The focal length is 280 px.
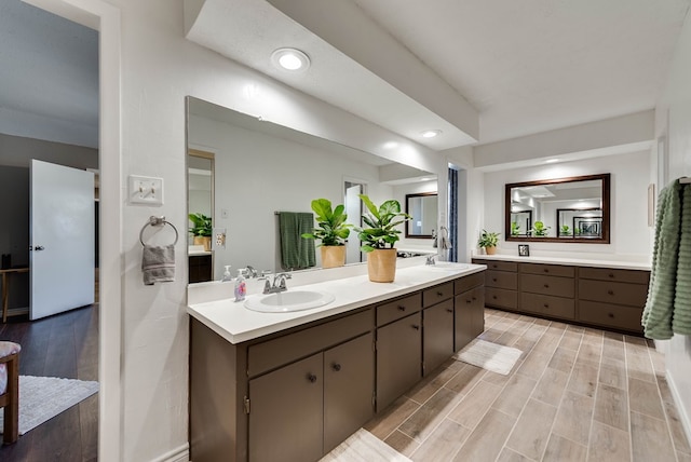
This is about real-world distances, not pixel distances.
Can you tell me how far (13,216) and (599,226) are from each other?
24.5 feet

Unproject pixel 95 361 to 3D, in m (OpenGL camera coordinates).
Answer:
(-2.14, -1.12, -2.43)

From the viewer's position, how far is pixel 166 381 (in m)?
1.37

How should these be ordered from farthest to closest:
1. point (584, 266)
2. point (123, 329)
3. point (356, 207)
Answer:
point (584, 266) > point (356, 207) > point (123, 329)

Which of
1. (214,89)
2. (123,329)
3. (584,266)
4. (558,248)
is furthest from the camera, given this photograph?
(558,248)

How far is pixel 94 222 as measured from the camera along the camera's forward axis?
13.4 feet

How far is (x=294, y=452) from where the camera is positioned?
126 centimetres

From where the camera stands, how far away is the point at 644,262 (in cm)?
333

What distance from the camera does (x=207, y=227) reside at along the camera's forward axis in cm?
155

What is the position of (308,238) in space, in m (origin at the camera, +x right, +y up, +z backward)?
(-0.27, -0.05, -2.06)

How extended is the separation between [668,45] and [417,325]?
8.46ft

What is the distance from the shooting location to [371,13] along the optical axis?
1706 millimetres

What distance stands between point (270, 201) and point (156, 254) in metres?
0.74

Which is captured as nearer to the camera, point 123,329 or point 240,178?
point 123,329

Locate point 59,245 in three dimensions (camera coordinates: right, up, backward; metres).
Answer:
(-3.63, -0.19, -3.60)

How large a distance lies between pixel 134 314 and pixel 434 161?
3.16 m

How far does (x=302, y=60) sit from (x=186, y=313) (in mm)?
1505

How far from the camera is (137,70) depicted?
4.26ft

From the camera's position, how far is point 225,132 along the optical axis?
5.32 feet

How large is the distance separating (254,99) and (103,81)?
0.70m

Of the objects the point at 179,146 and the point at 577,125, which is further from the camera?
the point at 577,125

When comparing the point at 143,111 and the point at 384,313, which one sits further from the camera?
the point at 384,313

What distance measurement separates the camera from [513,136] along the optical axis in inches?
151
